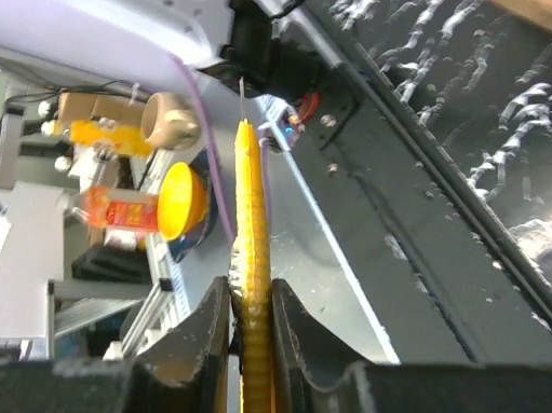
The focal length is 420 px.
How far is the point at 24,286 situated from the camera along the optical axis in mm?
2081

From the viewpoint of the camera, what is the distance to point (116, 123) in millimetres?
946

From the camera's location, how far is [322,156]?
49.2 centimetres

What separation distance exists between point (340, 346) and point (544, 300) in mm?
271

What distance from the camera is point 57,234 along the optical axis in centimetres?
237.9

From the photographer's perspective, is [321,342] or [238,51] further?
[238,51]

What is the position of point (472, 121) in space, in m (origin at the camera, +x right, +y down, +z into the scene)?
(0.161, -0.070, 0.356)

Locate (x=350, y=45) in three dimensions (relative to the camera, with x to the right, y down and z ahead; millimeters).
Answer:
(84, -181, 489)

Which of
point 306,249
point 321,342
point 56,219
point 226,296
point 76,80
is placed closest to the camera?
point 321,342

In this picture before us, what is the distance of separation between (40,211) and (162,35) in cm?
243.3

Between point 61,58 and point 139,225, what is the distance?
12.70 inches

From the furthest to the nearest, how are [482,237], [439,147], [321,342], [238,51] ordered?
[238,51]
[439,147]
[482,237]
[321,342]

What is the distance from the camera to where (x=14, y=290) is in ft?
6.699

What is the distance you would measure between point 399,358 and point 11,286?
2235mm

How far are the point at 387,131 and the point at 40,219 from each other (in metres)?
2.477

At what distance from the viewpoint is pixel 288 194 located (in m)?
0.535

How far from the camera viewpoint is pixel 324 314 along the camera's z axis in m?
0.454

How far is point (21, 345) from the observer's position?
75.92 inches

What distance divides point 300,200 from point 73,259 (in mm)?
2160

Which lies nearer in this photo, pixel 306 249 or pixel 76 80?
pixel 306 249

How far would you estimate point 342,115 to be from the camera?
18.34 inches

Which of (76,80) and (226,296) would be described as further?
(76,80)

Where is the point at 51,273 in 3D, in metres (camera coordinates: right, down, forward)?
(-1.207, 0.359, 2.194)
